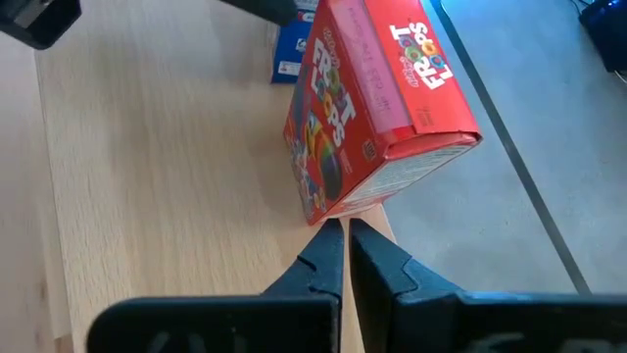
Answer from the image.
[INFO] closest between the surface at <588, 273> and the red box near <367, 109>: the red box near <367, 109>
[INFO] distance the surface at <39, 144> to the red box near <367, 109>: 37.3 centimeters
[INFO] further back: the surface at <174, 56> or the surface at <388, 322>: the surface at <174, 56>
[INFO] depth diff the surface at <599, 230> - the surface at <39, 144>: 131.4 centimeters
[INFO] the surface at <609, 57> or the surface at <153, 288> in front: the surface at <153, 288>
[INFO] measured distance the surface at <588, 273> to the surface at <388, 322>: 200.4 centimeters
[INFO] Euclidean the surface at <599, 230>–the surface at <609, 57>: 129.4 centimeters
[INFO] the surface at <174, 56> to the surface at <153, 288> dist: 16.0 centimeters
